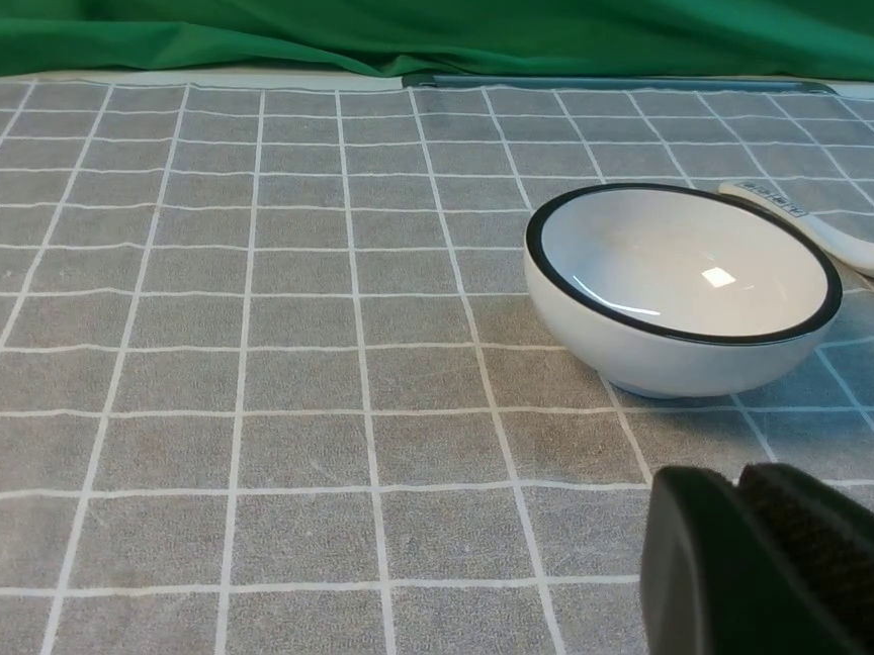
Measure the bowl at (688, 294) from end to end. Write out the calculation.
Actual size ~ 11.1 cm
Edge pixels: (528, 290), (841, 290)
Size in the image = 841 - 528 = 313 px
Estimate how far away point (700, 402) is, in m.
0.357
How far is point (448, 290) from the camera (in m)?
0.414
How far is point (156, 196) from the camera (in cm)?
47.3
